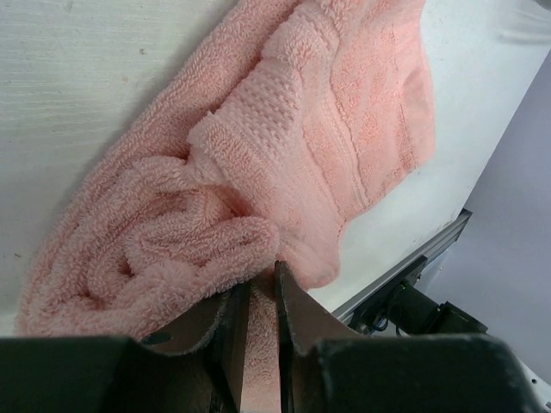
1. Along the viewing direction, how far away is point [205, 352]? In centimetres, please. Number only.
6.2
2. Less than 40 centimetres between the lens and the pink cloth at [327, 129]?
Yep
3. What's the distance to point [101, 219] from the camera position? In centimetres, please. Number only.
11.5
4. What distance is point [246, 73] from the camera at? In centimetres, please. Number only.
13.1
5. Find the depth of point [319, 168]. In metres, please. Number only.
0.180
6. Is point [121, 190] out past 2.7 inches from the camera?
Yep
